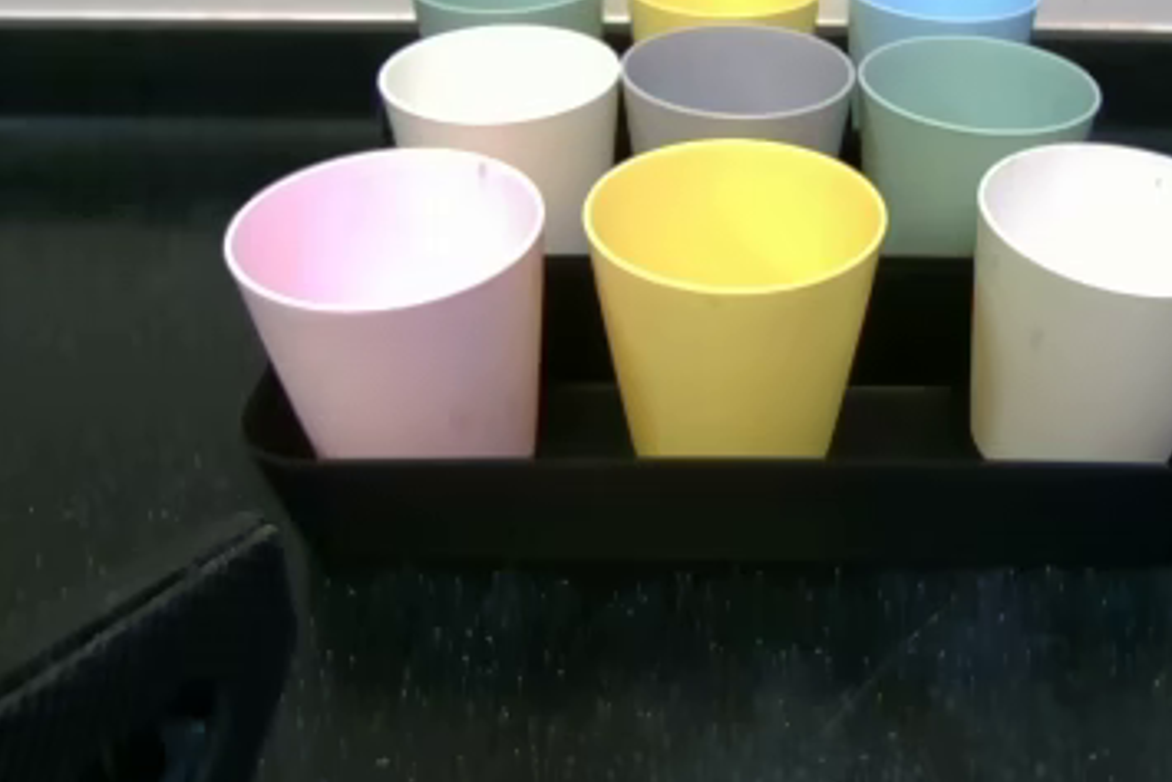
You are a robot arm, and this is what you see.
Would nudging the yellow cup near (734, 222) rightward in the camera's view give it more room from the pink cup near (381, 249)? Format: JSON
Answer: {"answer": "yes"}
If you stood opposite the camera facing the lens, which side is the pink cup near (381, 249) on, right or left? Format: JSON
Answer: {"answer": "right"}
